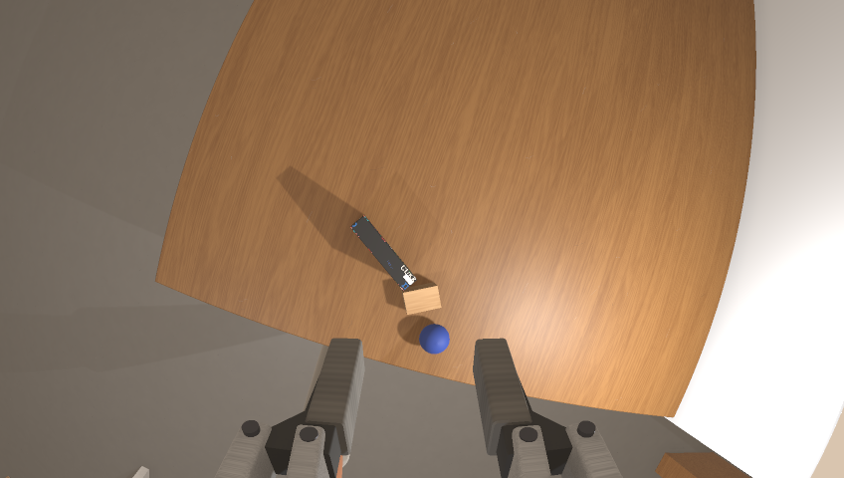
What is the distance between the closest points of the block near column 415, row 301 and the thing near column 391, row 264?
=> 0.5 inches
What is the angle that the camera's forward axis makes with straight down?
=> 9 degrees
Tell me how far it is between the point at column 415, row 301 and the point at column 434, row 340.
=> 2.3 inches
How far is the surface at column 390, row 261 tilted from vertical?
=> 90 degrees
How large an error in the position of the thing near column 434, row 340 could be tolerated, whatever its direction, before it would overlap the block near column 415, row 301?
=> 0.9 inches
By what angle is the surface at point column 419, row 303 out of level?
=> 0 degrees
